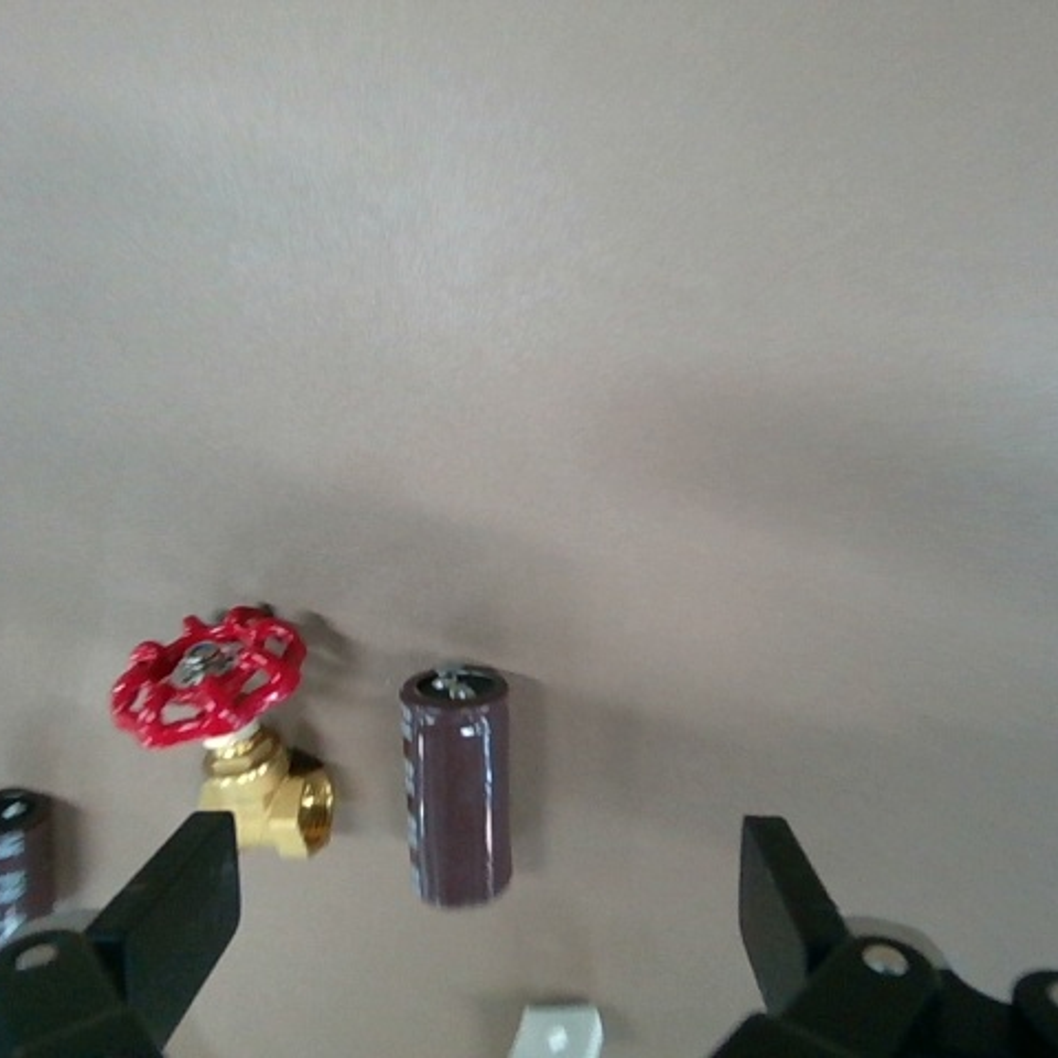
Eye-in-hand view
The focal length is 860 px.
Operator: If the dark brown capacitor at (457, 783) were nudged slightly leftward in the image, would it get farther sideways from the red-handled brass valve at (230, 730)?
Robot: no
Operator: Suppose a half-photo thumbnail must exclude the red-handled brass valve at (230, 730). Which half, right or left, should it show?
Robot: right
